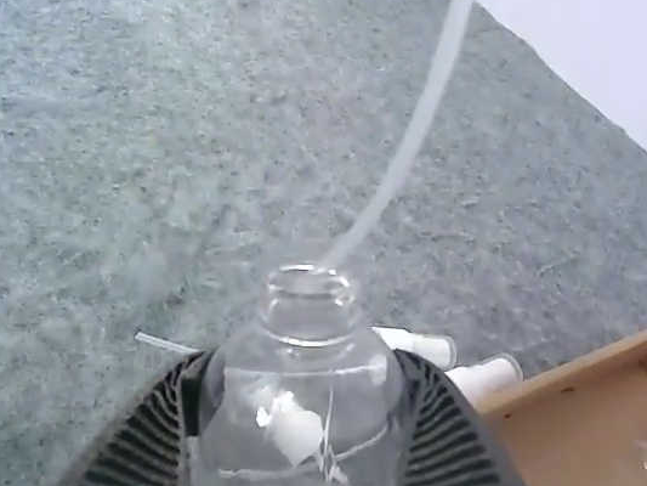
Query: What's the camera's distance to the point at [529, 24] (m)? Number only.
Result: 0.484
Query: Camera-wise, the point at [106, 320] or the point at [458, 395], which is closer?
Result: point at [458, 395]
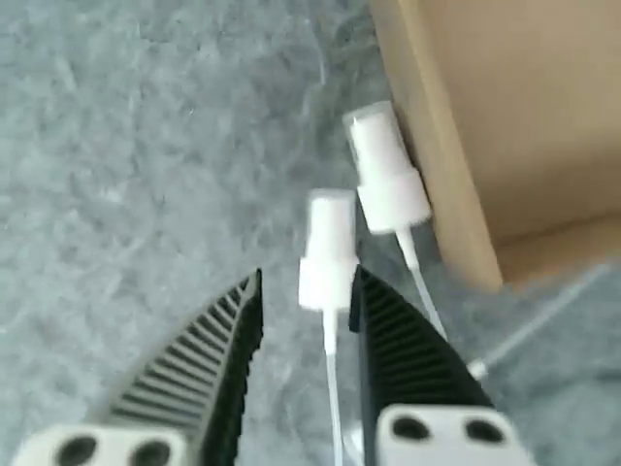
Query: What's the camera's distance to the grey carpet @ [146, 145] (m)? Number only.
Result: 0.187
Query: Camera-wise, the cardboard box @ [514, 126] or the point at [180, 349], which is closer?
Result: point at [180, 349]
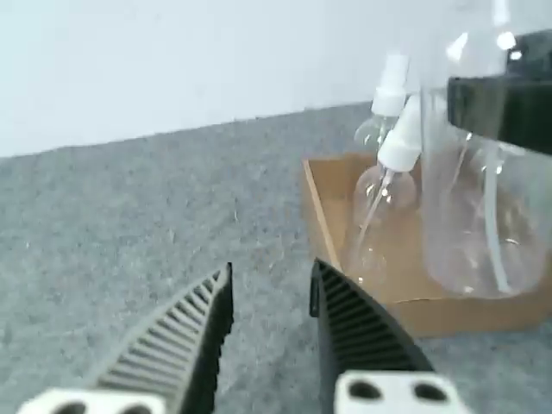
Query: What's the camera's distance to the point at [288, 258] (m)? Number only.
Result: 0.335
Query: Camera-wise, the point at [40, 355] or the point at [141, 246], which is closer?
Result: point at [40, 355]
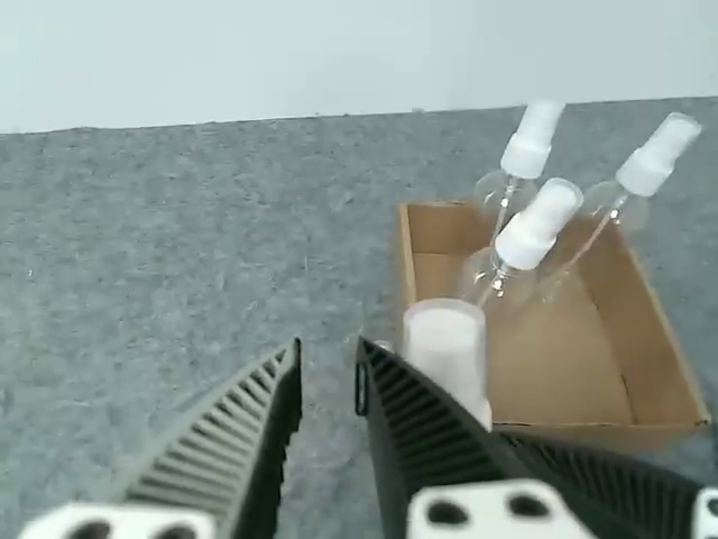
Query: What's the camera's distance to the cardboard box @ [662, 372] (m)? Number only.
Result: 0.300
